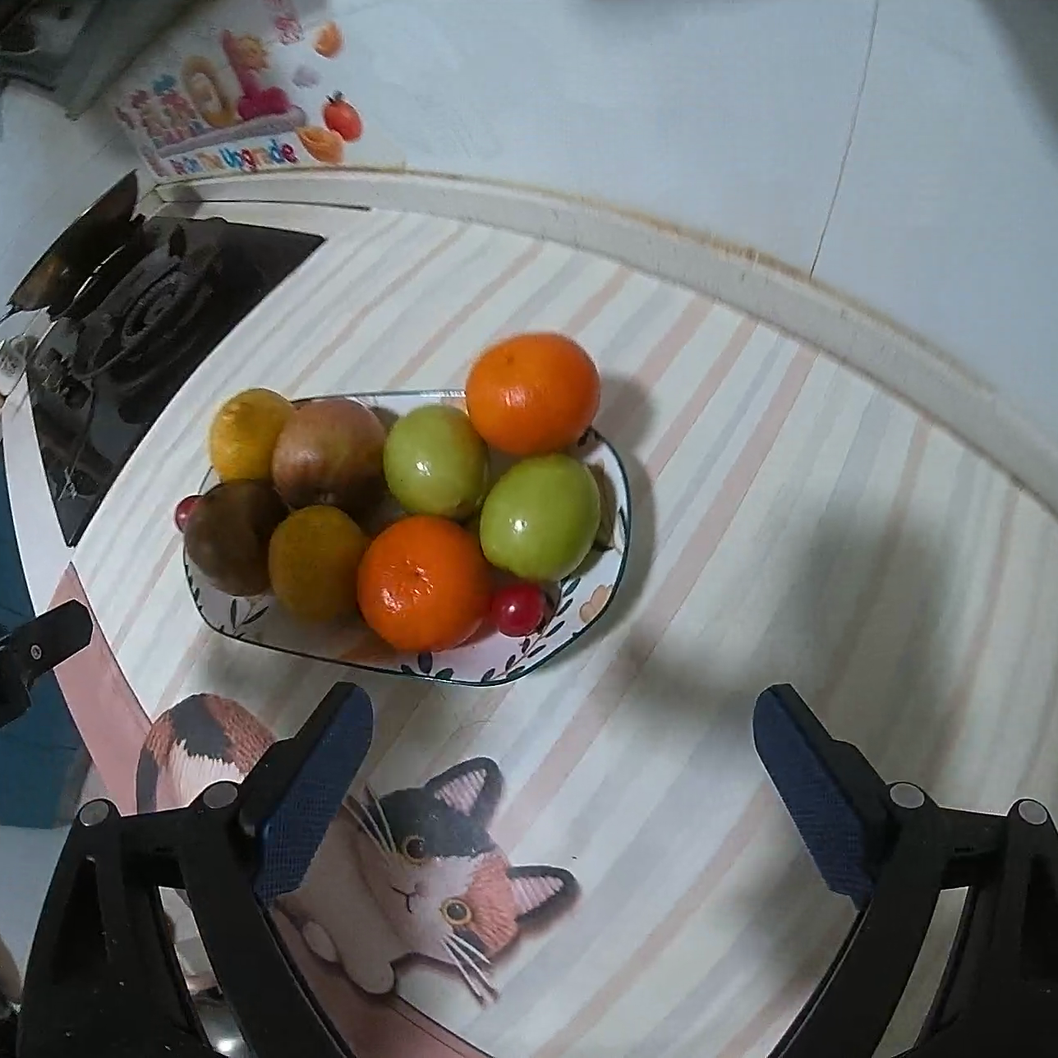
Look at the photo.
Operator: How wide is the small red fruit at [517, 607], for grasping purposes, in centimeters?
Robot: Something like 2.5 cm.
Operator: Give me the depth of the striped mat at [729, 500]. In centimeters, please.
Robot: 26.9 cm, roughly.
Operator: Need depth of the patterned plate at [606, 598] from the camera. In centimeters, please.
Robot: Maybe 22.5 cm.
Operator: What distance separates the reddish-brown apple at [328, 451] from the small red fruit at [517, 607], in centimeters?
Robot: Roughly 12.2 cm.
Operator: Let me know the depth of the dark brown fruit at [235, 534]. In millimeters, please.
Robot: About 222 mm from the camera.
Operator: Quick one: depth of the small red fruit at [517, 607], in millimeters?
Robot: Approximately 227 mm.
